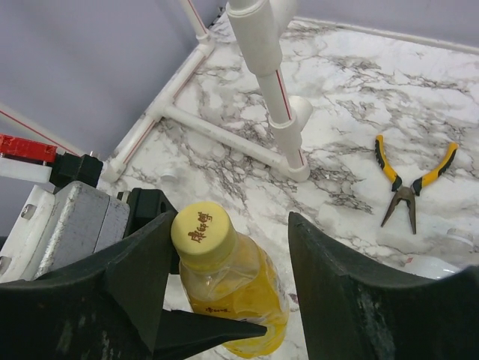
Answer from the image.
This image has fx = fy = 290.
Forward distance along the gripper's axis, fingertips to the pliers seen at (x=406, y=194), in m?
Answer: 0.177 metres.
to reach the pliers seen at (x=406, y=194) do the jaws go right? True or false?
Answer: True.
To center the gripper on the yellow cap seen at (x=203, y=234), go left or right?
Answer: Left.
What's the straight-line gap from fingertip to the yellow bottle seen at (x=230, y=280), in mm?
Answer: 36 millimetres.
